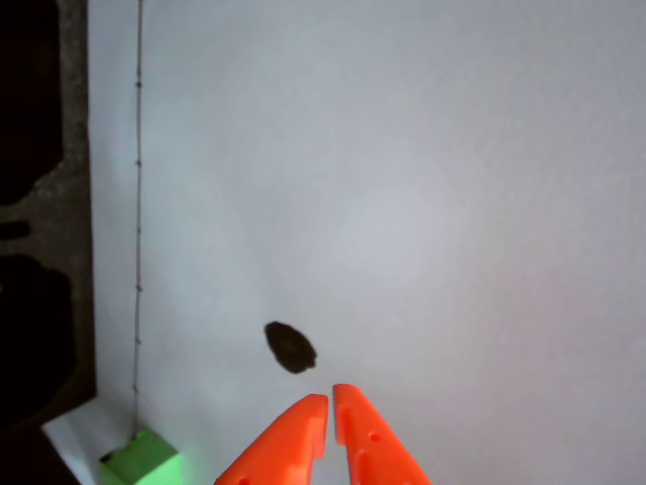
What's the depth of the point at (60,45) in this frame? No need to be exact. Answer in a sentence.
Along the camera's viewing axis, the point at (60,45) is 16 cm out.
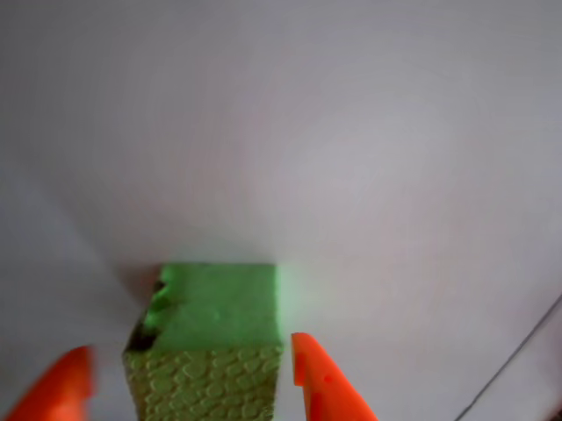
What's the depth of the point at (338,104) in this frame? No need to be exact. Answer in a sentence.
Along the camera's viewing axis, the point at (338,104) is 7 cm out.
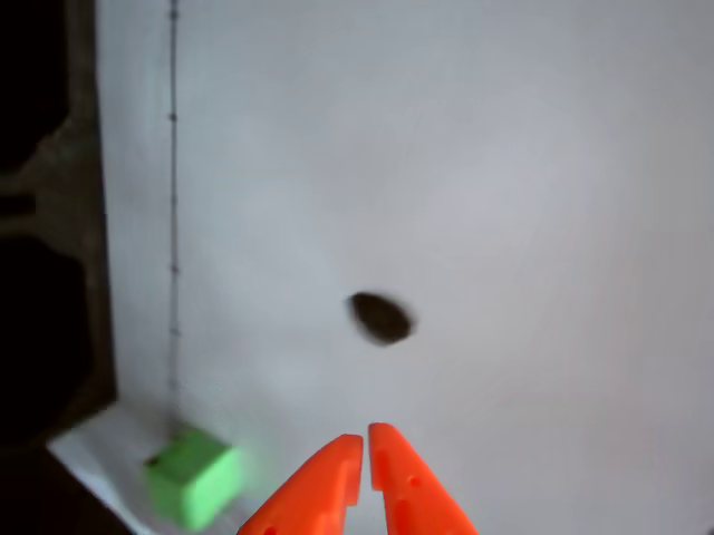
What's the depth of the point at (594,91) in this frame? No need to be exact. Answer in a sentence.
Along the camera's viewing axis, the point at (594,91) is 9 cm out.
